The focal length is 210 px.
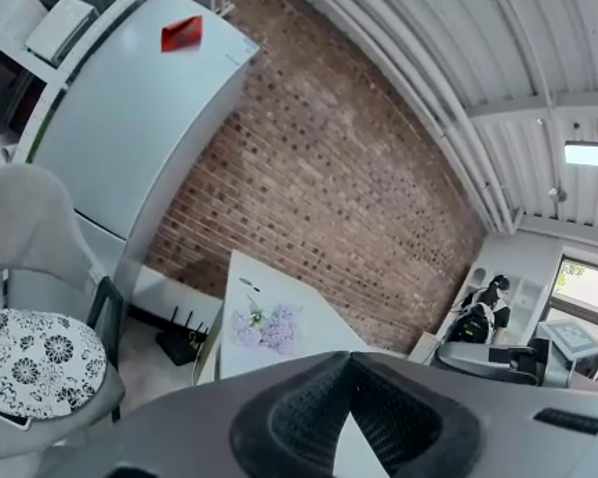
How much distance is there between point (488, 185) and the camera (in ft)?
5.67

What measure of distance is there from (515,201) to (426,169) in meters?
1.73

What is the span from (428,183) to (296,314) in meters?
2.00

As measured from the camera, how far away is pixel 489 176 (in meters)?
1.53

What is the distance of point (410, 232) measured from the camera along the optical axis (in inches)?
73.09

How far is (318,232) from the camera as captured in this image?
156.8 centimetres

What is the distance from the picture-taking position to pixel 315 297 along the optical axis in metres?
1.20

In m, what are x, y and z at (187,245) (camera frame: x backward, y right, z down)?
(-1.314, -0.718, 0.034)

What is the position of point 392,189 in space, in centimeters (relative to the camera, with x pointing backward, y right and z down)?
(-169.4, 81.5, -44.8)

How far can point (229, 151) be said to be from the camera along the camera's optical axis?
50.46 inches

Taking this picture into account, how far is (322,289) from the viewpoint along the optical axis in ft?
5.50

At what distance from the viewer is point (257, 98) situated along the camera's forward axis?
125.0cm

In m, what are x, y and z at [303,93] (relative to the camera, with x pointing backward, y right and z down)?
(-1.318, -0.012, -1.017)

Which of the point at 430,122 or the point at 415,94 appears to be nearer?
the point at 415,94

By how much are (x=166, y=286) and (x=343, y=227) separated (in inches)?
52.14

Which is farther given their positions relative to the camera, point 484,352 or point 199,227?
point 199,227

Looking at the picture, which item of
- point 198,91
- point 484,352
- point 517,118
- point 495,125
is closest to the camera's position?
point 484,352

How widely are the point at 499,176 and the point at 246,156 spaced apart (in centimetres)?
287.6

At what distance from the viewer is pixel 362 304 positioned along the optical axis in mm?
1842

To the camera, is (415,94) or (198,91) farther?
(415,94)

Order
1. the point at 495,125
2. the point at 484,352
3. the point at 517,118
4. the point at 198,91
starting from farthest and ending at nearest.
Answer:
1. the point at 495,125
2. the point at 517,118
3. the point at 198,91
4. the point at 484,352

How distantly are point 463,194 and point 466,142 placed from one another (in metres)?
0.75

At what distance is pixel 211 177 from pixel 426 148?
1890 mm
